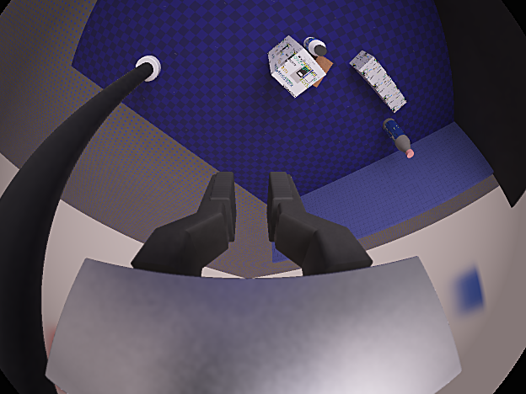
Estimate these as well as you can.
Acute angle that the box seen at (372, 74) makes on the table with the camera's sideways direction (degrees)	34
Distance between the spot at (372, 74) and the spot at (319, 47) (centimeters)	19.3
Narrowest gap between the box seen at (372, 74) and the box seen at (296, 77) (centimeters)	14.9
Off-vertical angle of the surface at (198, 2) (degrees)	90
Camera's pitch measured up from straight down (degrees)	54
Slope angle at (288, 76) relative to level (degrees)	0
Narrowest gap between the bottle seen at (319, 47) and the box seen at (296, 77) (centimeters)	1.0
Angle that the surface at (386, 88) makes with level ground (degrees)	0
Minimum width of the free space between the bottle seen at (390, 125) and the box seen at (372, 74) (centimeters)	8.1
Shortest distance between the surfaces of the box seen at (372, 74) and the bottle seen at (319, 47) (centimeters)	11.5
